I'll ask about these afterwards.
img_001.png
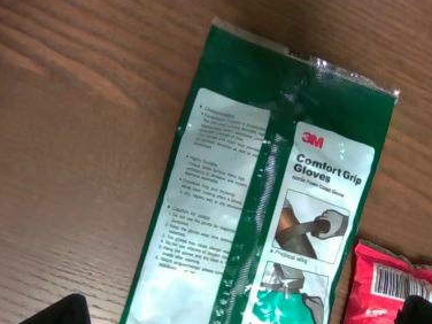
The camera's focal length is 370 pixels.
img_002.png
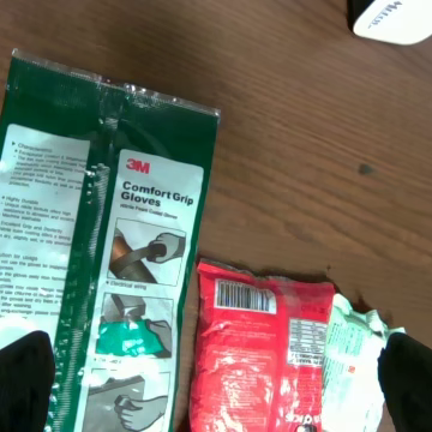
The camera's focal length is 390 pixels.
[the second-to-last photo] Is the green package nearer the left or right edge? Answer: right
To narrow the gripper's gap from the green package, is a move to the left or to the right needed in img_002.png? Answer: left
